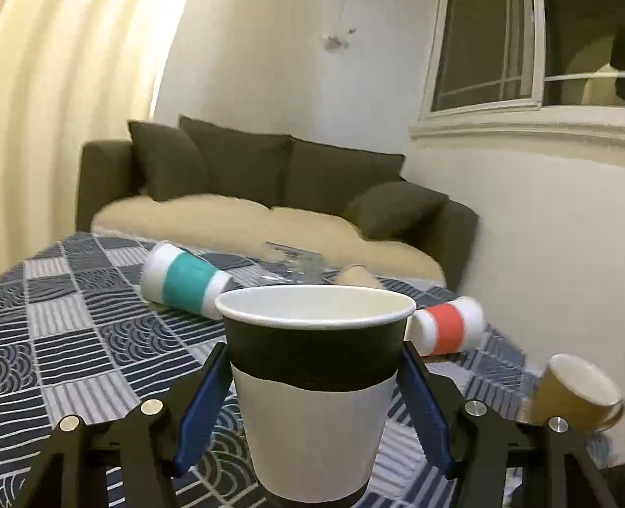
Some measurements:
How far apart, point to point, are the spot at x=435, y=76 and the spot at x=79, y=290 (metres)? Roughly is fine. Answer: 1.7
Please compute the straight-line distance between the spot at x=329, y=88 and the spot at x=424, y=352. (Unit: metres) Roughly is fine. Answer: 1.4
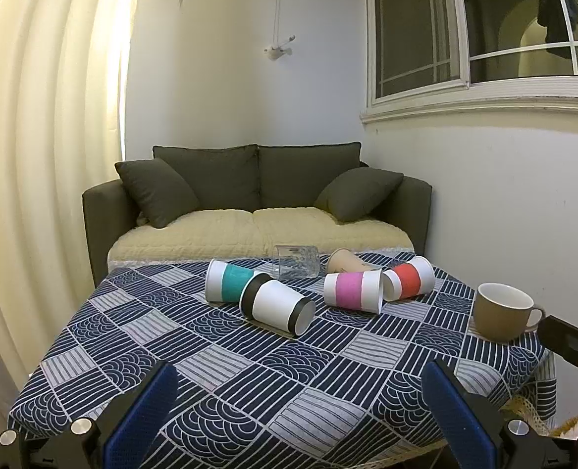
How far apart, point to point, are the spot at x=124, y=142 and the spot at x=243, y=343 (metres)? Roughly is fine. Answer: 1.6
Please compute the straight-line distance between the spot at x=364, y=173 and the spot at x=364, y=125. (Unit: metres) Roughly is fine. Answer: 0.6
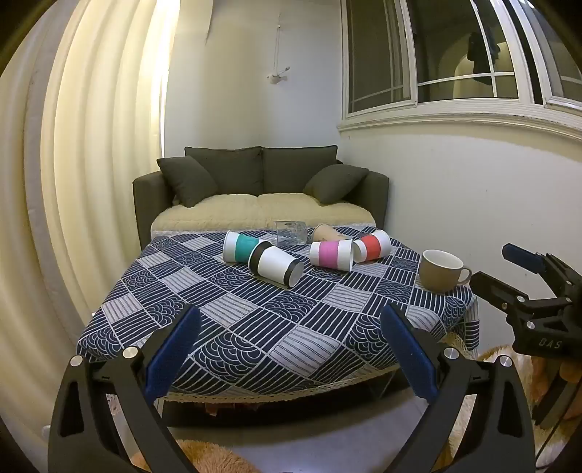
How far apart, point to point, are the spot at x=383, y=272 and the spot at x=157, y=342 (metres)? Roughly is fine. Answer: 0.5
Please compute the straight-line distance between the spot at x=286, y=67 and the spot at x=290, y=187. (Unit: metres) Roughly is fine. Answer: 0.9
